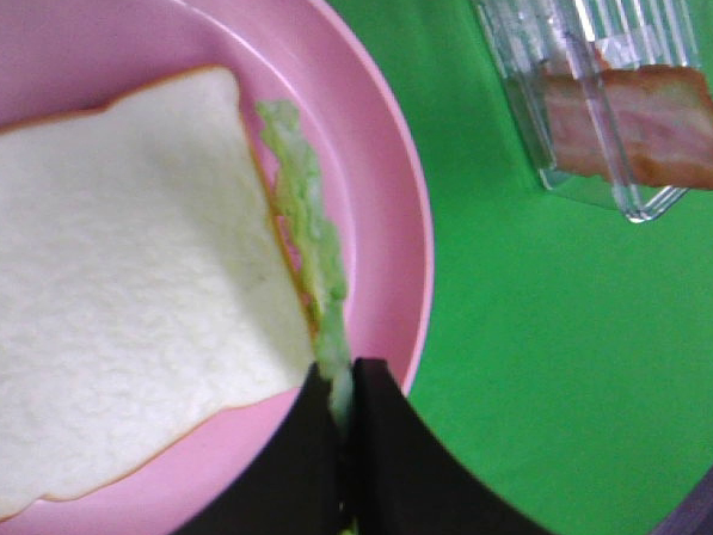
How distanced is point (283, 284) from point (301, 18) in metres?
0.081

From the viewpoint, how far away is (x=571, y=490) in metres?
0.317

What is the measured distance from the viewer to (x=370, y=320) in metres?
0.218

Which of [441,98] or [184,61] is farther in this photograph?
[441,98]

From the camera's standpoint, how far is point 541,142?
25.1 centimetres

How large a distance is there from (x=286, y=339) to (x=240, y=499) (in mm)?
115

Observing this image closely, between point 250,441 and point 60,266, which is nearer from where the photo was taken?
point 60,266

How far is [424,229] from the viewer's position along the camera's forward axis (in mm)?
203

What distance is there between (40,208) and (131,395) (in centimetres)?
5.7

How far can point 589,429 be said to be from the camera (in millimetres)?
315

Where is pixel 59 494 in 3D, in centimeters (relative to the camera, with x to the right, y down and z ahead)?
(-8.3, 6.3, 16.6)

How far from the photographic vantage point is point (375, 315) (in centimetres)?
21.7

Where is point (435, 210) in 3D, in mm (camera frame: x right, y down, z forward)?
(32, -23, 241)

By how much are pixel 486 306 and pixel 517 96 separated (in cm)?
9.1

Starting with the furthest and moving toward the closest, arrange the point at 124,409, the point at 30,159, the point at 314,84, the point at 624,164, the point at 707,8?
the point at 707,8, the point at 624,164, the point at 314,84, the point at 124,409, the point at 30,159

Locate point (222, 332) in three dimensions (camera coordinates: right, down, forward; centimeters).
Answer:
(-4.0, 1.9, 17.7)

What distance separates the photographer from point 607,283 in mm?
301

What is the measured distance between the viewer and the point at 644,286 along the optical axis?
1.037ft

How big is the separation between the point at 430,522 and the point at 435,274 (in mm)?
184

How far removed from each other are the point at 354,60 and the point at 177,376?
4.30 inches

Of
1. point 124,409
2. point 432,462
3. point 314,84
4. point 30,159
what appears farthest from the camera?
point 314,84

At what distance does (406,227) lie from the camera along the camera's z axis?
20.7cm

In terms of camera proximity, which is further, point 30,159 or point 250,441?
point 250,441
